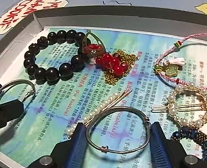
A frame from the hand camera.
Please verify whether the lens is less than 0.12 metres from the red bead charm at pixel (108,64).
No
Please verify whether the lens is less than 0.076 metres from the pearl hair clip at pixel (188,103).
No
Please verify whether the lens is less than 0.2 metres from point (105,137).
Yes
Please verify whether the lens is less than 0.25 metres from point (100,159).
Yes
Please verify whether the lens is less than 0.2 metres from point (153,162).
Yes
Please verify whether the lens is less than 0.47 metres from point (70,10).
Yes
